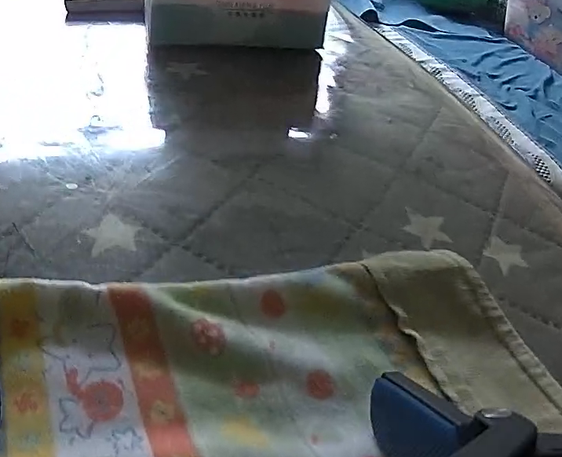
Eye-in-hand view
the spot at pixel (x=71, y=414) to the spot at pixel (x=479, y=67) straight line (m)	1.381
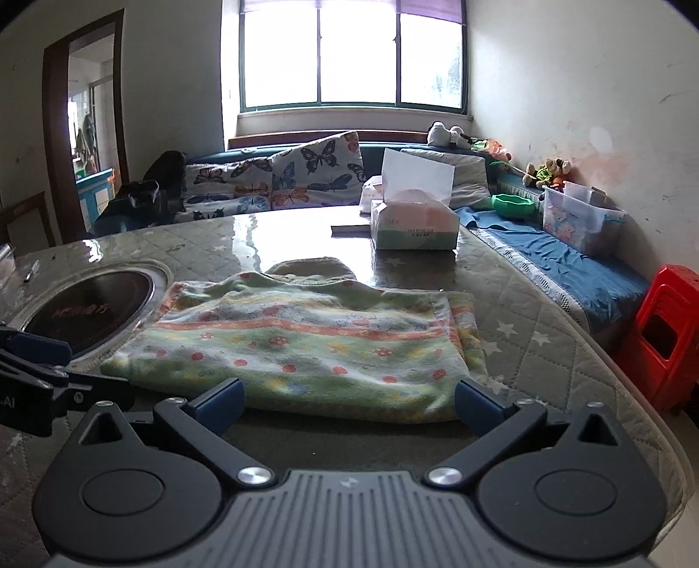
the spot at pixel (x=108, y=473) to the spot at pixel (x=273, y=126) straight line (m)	2.835
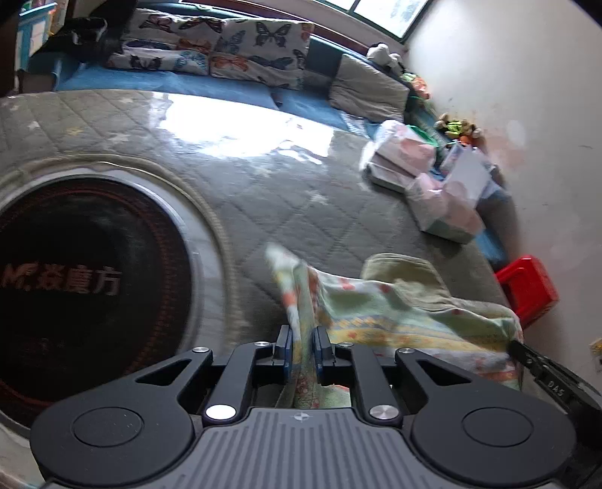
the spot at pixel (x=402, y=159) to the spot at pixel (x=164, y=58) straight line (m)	1.388
